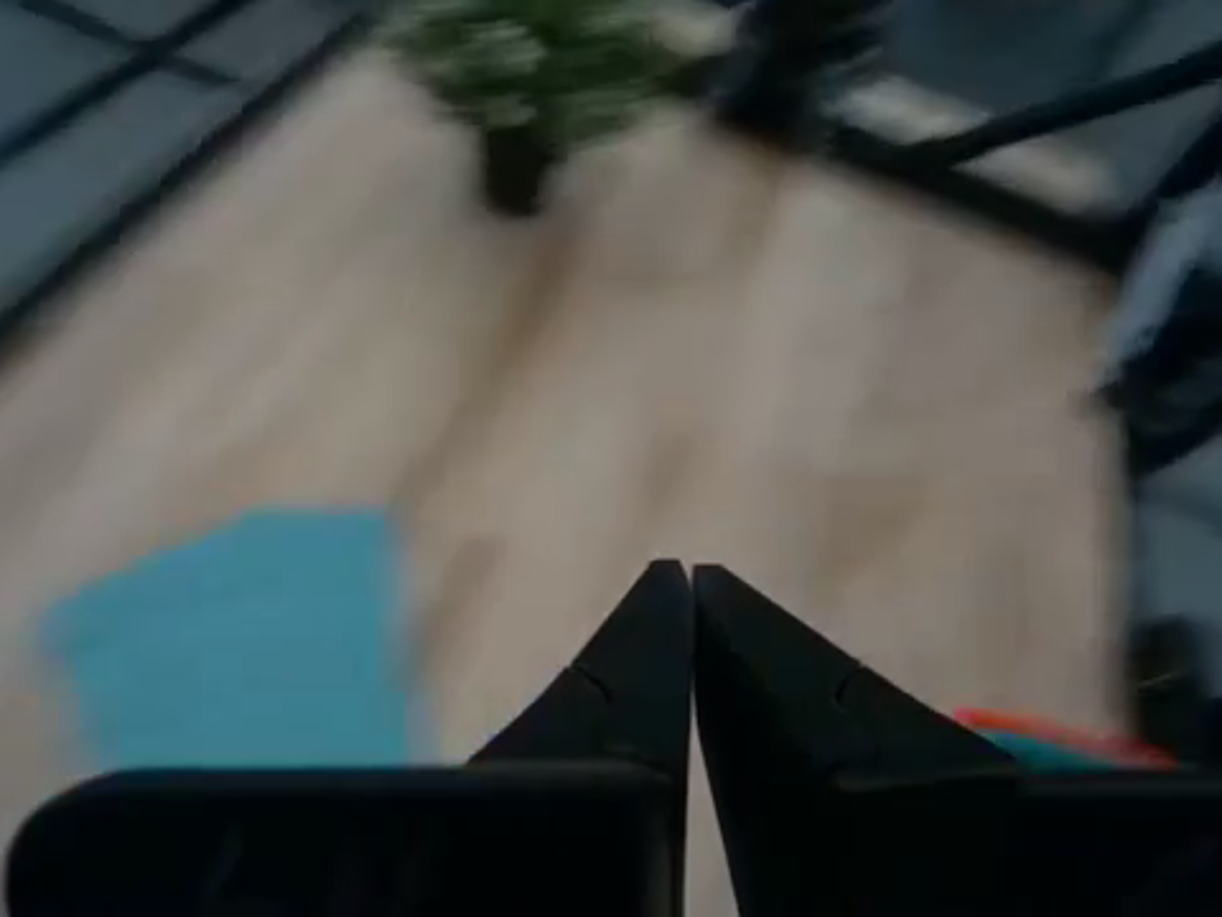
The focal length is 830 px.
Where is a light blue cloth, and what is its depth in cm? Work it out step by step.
Position in the image: (227, 648)
Endpoints: (47, 642), (400, 637)
Size in the image = √((400 − 47)² + (642 − 637)²) = 353 px
Physical size ≈ 17.6 cm
Distance = focal length × physical size ÷ size in the image = 830 × 17.6 ÷ 353 = 41.4 cm
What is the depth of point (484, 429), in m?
0.536
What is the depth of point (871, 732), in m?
0.063
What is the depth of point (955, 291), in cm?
71.2
